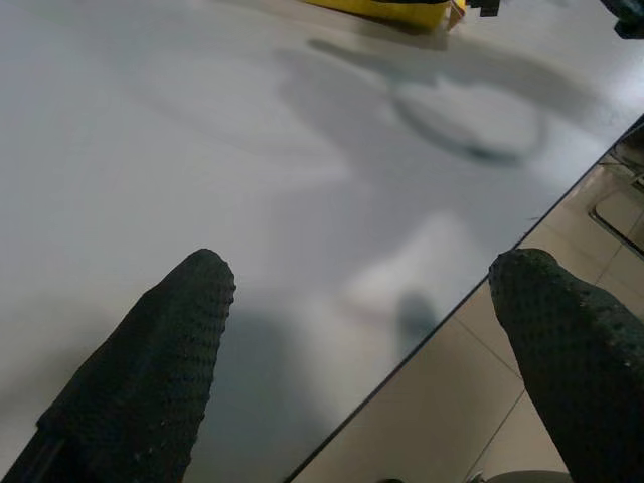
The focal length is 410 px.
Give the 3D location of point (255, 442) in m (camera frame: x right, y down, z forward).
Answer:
(-0.019, 0.056, 0.113)

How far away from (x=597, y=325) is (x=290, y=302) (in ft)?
0.315

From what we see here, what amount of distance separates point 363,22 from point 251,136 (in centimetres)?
15.9

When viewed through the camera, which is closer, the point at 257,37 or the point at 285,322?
the point at 285,322

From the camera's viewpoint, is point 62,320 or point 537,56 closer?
point 62,320

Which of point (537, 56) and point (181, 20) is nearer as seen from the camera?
point (181, 20)

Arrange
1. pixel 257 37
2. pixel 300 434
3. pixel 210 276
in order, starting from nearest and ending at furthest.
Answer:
pixel 210 276 < pixel 300 434 < pixel 257 37

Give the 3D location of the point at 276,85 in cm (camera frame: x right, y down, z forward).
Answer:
(-2.5, -8.5, 22.2)

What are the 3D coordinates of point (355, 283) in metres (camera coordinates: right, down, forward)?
(0.012, 0.016, 0.154)

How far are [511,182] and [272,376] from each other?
163 millimetres

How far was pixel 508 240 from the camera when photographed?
0.186 metres

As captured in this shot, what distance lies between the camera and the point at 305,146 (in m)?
0.196

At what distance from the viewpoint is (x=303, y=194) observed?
0.176 m

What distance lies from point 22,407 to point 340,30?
26.7cm

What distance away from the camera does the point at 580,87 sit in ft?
1.009

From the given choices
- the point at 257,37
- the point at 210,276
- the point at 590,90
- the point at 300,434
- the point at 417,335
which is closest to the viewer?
the point at 210,276

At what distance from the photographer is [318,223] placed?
0.168m

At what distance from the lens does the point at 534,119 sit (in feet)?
0.861

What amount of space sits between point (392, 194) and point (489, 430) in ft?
2.780

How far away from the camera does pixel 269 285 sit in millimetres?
145

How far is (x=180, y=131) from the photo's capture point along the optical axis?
18.4 cm

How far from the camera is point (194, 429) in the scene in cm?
7.5

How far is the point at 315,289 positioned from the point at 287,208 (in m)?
0.039
